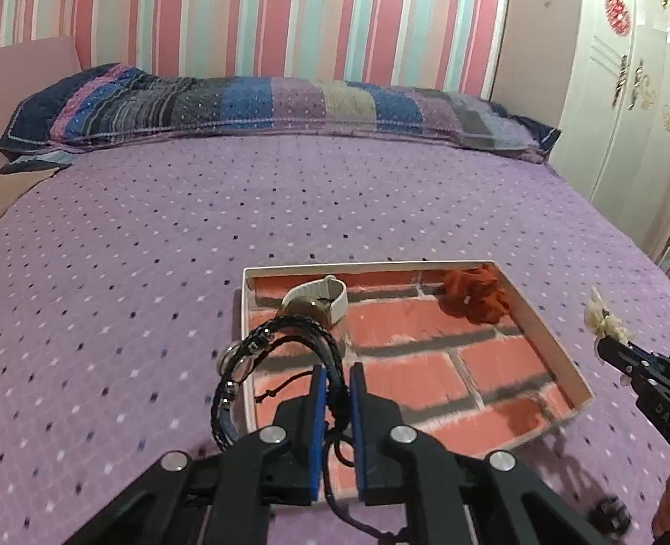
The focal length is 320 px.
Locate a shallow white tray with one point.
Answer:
(555, 347)

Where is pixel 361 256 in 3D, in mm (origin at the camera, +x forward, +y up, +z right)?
(435, 21, 36)

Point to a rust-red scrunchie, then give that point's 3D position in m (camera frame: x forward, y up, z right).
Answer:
(473, 293), at (0.349, -0.023, 0.160)

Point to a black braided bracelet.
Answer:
[271, 347]

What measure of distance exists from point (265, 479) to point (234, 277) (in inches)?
13.14

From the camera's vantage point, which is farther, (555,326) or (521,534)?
(555,326)

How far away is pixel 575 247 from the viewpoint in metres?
0.56

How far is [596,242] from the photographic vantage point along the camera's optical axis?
60.3 centimetres

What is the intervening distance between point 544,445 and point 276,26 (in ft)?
5.65

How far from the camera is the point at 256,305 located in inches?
13.43

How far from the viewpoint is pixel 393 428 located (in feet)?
0.25

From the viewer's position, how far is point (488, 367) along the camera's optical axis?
1.003 feet

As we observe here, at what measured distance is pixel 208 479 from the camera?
0.06 m

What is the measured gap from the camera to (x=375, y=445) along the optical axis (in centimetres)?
7.2

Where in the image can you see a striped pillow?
(282, 107)

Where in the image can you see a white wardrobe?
(638, 86)

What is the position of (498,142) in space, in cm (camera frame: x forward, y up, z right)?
(106.9, 51.5, 63.5)

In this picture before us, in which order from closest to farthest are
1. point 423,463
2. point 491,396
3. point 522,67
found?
point 423,463 → point 491,396 → point 522,67

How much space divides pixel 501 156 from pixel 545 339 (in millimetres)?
1007

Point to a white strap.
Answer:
(321, 291)

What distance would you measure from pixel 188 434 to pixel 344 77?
1.63 m

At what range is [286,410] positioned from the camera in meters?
0.09

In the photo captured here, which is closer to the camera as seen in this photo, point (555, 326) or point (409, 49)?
point (555, 326)
